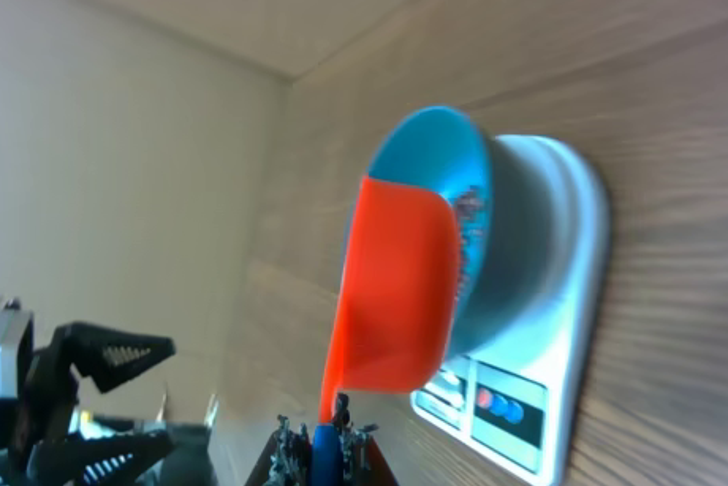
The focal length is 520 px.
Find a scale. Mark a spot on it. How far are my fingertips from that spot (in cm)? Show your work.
Where the fingertips would meet: at (338, 460), depth: about 9.5 cm
Scale: at (499, 393), depth: about 33.9 cm
Ahead = object depth - fingertip depth = 33.9 - 9.5 = 24.4 cm
Right of the fingertips: about 10.6 cm
Down from the fingertips: about 4.6 cm
Distance = sqrt(ahead^2 + right^2 + down^2) = sqrt(24.4^2 + 10.6^2 + 4.6^2) = 27.0 cm
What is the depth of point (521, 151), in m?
0.33
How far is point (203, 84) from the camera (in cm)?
100.6
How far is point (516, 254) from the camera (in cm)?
27.1
